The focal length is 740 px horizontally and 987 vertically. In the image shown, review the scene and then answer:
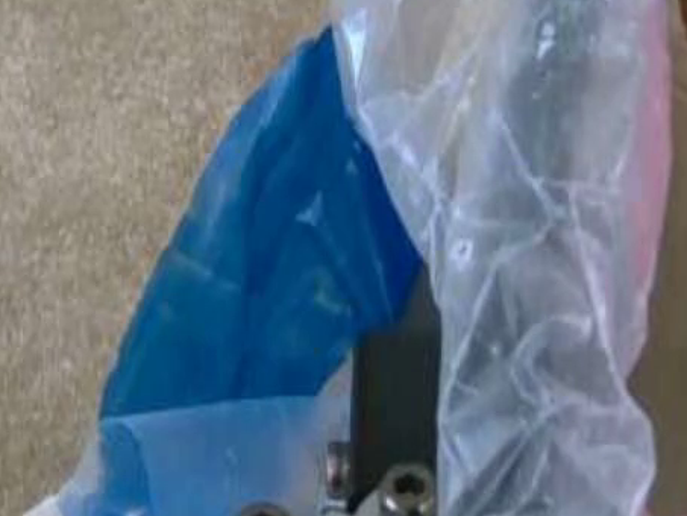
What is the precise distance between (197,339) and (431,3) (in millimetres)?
94

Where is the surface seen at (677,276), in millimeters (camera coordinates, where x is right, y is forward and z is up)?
(53, 115, -2)

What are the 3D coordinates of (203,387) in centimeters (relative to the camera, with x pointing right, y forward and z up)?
(-3.6, 19.4, -2.6)

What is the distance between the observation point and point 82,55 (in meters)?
0.48

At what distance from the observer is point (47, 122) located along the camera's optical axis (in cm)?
46.1

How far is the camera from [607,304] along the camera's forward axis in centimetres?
9.5

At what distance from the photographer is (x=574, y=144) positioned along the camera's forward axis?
0.10 meters

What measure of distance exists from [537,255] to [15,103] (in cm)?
43.3

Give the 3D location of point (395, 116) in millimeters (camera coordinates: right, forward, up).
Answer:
(10, 137, 19)

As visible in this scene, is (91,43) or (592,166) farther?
(91,43)

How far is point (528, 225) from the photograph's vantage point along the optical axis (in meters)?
0.10

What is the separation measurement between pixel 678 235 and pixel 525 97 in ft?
0.11

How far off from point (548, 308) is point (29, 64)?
448mm

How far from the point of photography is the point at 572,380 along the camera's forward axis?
3.63 inches

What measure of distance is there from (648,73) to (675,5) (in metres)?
0.01

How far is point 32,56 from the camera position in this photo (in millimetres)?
476

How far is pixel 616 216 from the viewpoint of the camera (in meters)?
0.10

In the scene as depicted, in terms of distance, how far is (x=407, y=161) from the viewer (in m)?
0.13
